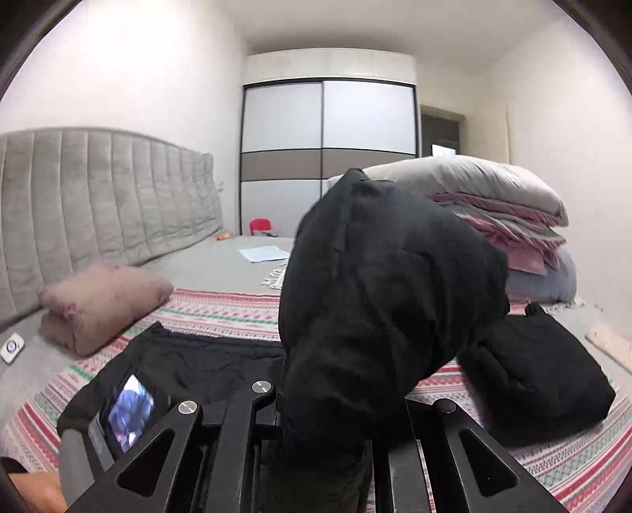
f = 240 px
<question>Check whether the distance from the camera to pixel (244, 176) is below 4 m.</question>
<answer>Yep</answer>
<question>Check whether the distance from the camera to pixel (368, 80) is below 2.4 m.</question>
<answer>Yep</answer>
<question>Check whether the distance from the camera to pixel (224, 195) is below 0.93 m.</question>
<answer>Nope</answer>
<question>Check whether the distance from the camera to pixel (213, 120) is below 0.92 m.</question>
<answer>Nope</answer>
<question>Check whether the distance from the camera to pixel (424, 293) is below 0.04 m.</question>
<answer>Nope</answer>
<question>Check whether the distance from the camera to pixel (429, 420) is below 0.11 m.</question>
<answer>Yep</answer>
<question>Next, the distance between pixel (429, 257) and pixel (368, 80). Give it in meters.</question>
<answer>2.30 m</answer>
